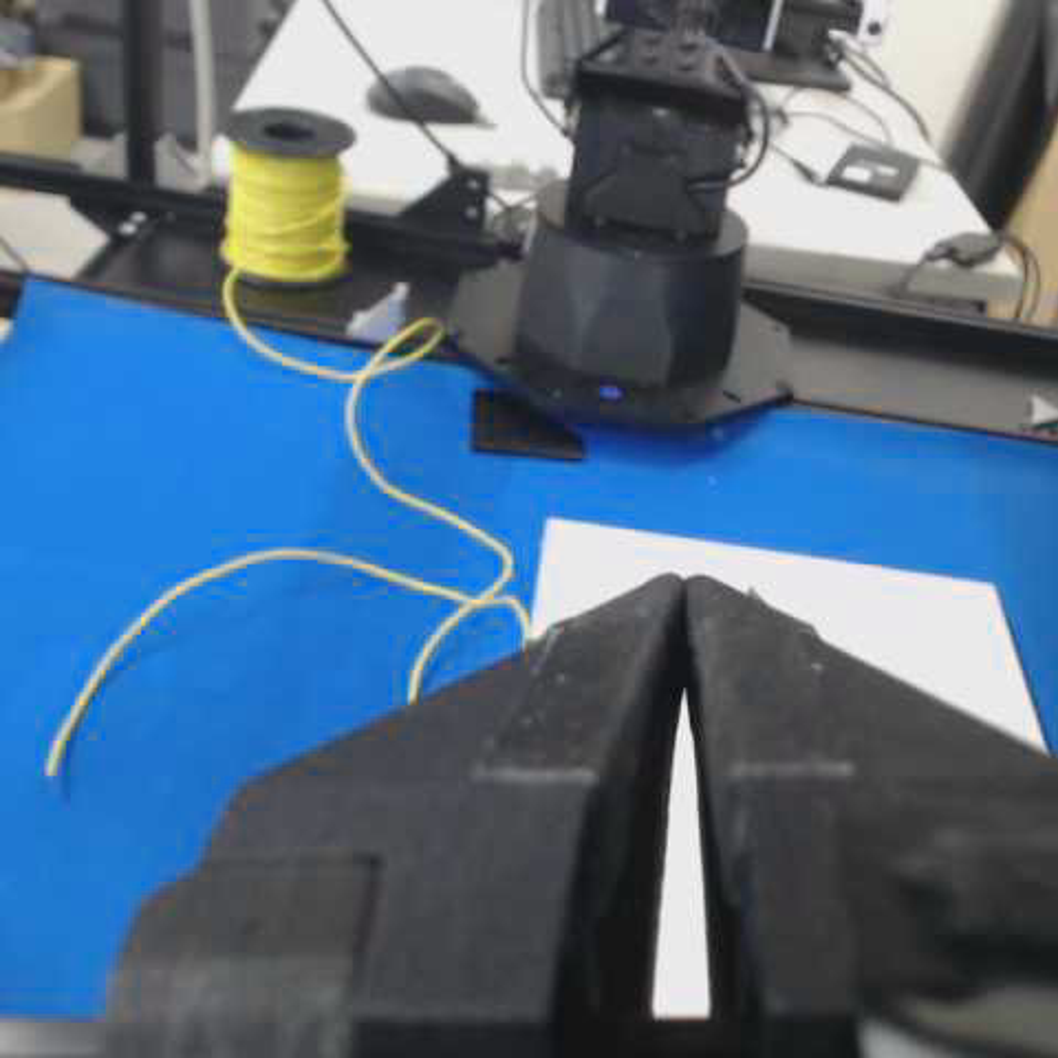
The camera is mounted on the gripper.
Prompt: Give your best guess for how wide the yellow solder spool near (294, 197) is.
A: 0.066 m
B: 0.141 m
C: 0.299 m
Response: A

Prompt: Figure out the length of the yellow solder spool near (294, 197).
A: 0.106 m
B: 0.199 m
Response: A

